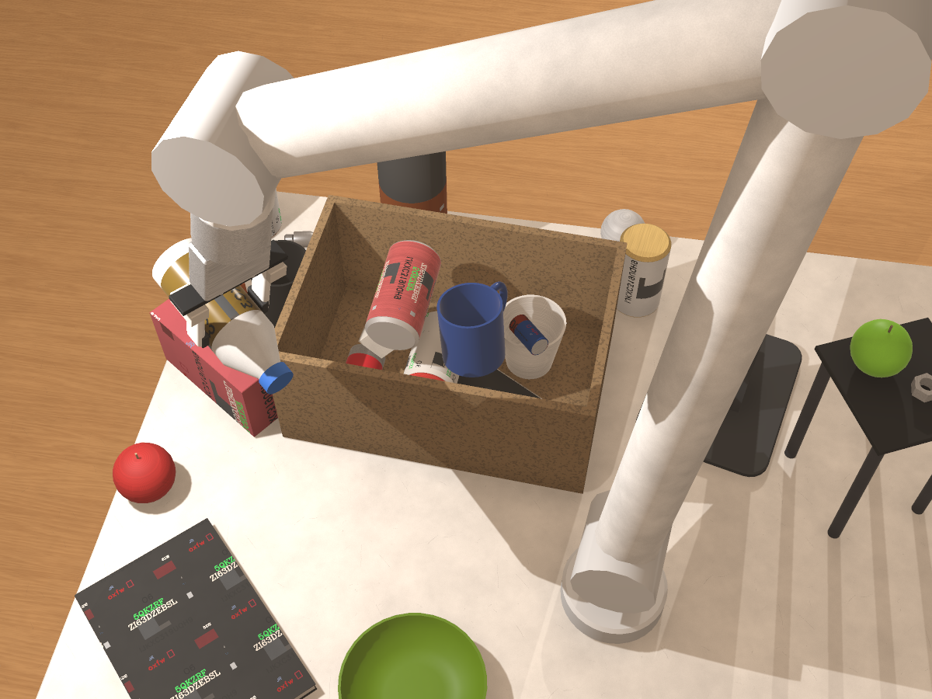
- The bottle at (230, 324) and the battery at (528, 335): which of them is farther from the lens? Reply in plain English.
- The battery is deeper.
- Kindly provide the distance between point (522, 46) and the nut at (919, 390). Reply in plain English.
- It's about 0.70 meters.
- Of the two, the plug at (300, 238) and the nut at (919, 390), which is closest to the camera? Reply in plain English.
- The nut is the nearer one.
